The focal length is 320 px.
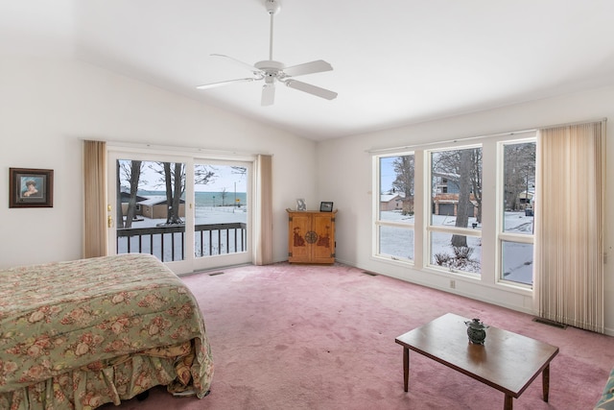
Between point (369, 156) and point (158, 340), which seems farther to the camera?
point (369, 156)

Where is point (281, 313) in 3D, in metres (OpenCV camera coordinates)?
(-0.27, 1.16, 3.39)

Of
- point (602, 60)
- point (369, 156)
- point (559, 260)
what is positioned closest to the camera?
point (602, 60)

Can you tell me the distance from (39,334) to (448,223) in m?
4.25

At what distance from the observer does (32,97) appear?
3.66 meters

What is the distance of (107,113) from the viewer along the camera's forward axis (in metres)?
4.12

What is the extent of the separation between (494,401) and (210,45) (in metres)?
3.66

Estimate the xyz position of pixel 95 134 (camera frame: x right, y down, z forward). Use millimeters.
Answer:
(-2687, -890, 4047)

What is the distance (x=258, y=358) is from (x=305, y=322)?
30.2 inches

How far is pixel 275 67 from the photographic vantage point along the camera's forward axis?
221cm

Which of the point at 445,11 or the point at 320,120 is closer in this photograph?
the point at 445,11

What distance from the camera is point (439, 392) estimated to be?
6.88ft

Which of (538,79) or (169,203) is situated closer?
(538,79)

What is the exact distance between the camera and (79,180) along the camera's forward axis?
3975mm

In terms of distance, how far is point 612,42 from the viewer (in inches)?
91.1

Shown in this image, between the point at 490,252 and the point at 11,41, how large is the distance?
567 cm

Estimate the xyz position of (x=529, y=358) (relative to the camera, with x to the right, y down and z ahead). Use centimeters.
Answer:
(127, 88, 183)

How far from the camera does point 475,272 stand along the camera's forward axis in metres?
4.06

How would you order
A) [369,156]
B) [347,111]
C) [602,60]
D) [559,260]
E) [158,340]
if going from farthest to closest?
[369,156], [347,111], [559,260], [602,60], [158,340]

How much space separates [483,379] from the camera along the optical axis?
1.64 metres

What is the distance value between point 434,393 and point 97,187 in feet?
13.8

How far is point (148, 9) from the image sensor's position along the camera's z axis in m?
2.63

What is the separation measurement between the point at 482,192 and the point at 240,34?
319 centimetres
